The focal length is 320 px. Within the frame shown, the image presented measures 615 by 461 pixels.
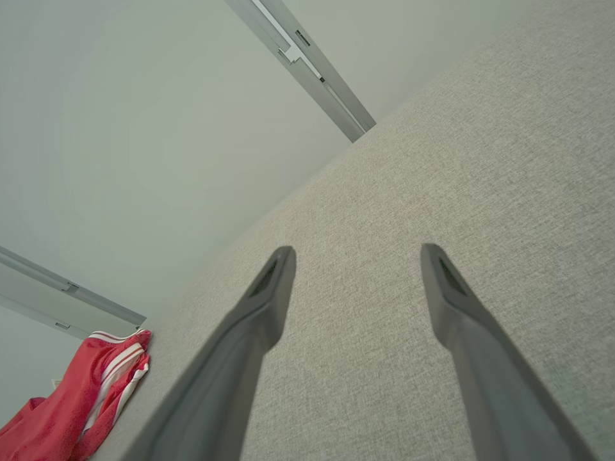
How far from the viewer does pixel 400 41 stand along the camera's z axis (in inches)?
24.26

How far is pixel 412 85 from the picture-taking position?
2.189 ft

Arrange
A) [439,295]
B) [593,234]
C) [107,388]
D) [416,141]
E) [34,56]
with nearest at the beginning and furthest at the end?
1. [439,295]
2. [593,234]
3. [416,141]
4. [107,388]
5. [34,56]

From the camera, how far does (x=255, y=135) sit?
754mm

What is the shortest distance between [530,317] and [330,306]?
0.14m

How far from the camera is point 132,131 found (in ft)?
2.50

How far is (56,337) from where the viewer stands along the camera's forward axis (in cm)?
98.3

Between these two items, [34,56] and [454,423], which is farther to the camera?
[34,56]

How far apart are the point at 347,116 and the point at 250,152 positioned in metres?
0.25

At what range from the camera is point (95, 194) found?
872 millimetres

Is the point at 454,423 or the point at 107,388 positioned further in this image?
the point at 107,388

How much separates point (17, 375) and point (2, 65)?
2.455ft

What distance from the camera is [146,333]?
54.5 centimetres

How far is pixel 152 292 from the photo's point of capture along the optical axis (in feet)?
3.64

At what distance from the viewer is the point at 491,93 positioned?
269 millimetres

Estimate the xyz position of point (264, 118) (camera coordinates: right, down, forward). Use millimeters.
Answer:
(-95, -255, 727)

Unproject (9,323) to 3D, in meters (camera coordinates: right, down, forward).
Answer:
(-0.817, 0.257, 0.923)

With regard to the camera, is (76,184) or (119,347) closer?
(119,347)

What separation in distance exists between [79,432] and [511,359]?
56.5 cm

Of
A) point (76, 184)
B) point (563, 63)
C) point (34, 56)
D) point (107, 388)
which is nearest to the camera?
point (563, 63)

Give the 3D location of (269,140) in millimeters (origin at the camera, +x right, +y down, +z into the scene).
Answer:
(-89, -213, 760)

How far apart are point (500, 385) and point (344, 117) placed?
2.382 ft

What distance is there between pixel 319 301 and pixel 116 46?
69.5 centimetres
